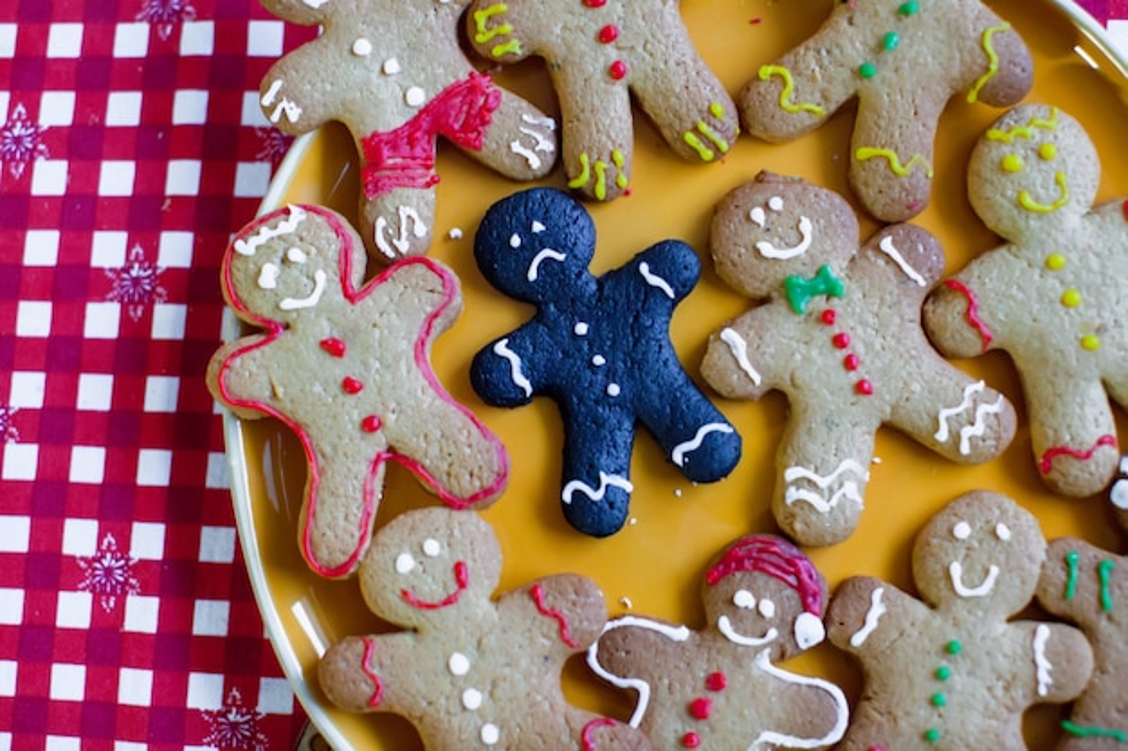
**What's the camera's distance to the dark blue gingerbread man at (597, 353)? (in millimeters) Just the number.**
460

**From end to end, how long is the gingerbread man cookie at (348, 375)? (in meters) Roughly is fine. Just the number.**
0.09

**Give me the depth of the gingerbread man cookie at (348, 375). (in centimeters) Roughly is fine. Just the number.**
46

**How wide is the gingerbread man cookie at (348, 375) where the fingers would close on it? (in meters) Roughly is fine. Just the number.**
0.07

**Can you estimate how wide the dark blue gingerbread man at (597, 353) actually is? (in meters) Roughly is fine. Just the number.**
0.07

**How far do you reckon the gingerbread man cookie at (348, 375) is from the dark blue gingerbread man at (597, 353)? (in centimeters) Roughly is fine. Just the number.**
7

